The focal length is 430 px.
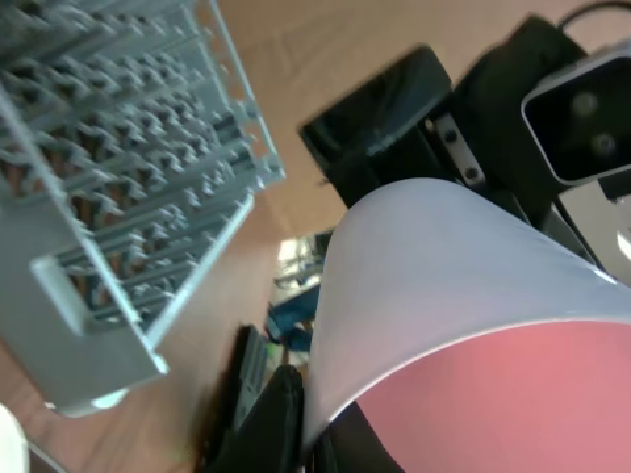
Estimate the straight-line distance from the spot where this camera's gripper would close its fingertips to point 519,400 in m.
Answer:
0.059

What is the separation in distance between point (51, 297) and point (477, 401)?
271 millimetres

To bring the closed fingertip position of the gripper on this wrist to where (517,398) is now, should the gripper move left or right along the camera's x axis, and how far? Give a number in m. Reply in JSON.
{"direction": "right", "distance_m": 0.056}

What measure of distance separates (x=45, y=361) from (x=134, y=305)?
10.8cm

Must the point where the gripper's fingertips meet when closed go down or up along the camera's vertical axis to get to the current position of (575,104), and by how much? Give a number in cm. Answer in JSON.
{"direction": "up", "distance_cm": 8.4}

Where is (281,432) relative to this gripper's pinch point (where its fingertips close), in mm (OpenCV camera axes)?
(-2, -4, -30)

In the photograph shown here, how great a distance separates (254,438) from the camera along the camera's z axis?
0.062m

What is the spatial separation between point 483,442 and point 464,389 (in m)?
0.014

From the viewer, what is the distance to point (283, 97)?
0.784 metres

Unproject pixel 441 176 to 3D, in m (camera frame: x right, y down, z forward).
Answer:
(0.057, -0.027, 0.196)

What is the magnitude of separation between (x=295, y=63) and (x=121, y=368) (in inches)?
24.15

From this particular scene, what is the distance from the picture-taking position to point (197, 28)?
23.56 inches

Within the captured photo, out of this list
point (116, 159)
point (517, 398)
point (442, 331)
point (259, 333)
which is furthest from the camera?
point (259, 333)

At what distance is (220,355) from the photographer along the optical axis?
0.568 meters

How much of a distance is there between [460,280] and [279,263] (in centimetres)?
82.3

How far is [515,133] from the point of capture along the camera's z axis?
18.1 cm

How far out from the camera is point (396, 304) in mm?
73

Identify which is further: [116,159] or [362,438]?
[116,159]

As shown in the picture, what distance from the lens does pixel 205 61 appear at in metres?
0.611

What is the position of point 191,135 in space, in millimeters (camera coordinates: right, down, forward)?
(-162, -131, 550)

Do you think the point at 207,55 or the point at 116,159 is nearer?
the point at 116,159

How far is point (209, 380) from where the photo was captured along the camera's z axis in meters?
0.526

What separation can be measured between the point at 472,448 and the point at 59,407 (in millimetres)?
315

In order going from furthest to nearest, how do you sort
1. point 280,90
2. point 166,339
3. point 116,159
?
point 280,90 > point 166,339 > point 116,159

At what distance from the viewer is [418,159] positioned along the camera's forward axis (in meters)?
0.195

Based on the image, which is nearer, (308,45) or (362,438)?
(362,438)

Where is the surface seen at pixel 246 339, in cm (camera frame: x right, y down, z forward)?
(-10.4, 15.4, 63.7)
